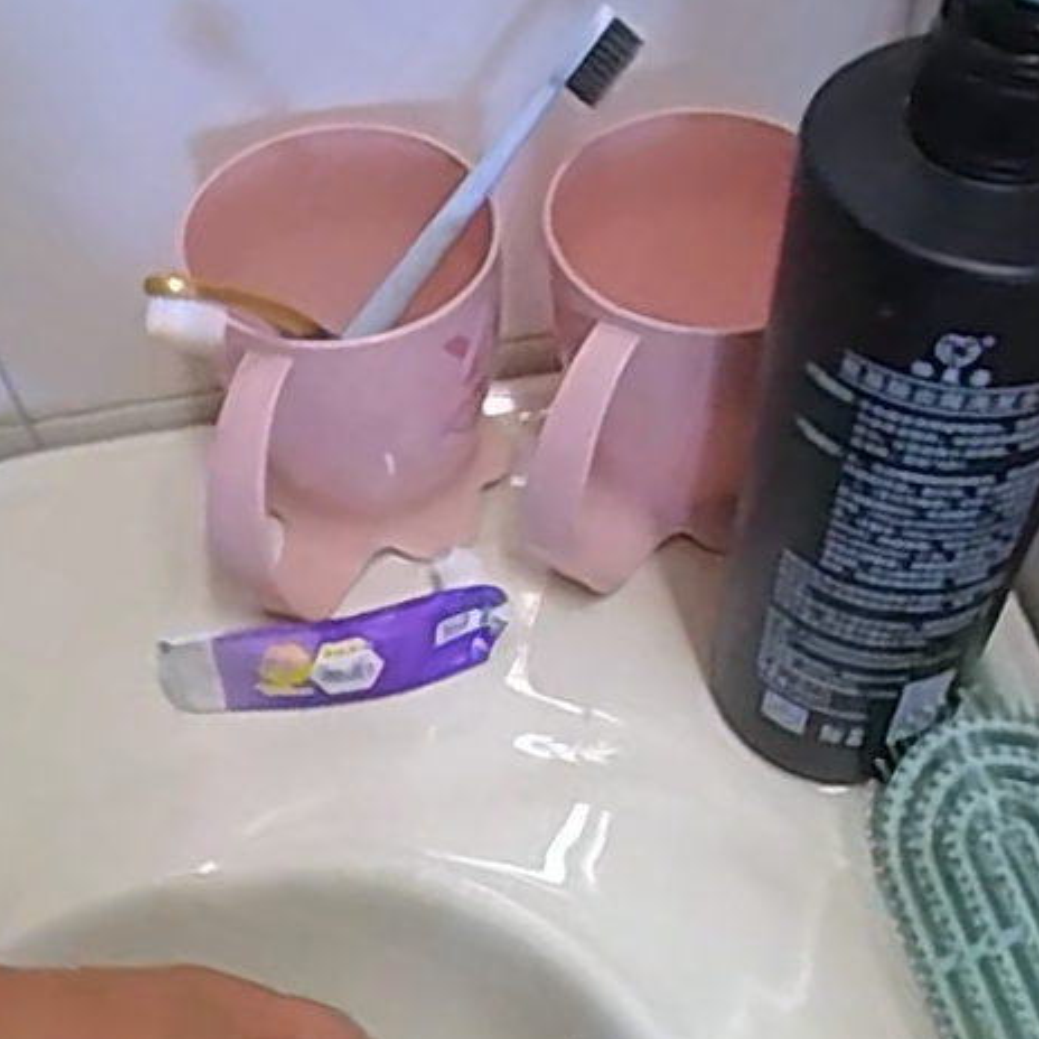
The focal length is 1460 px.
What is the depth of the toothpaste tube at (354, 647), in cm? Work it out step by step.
Edge pixels: (162, 690), (508, 620)
Real size: about 10.9 cm
Size in the image = sqrt((508 - 162)^2 + (690 - 620)^2) = 353 px
Depth = focal length * real size / size in the image = 1460 * 10.9 / 353 = 45.1 cm
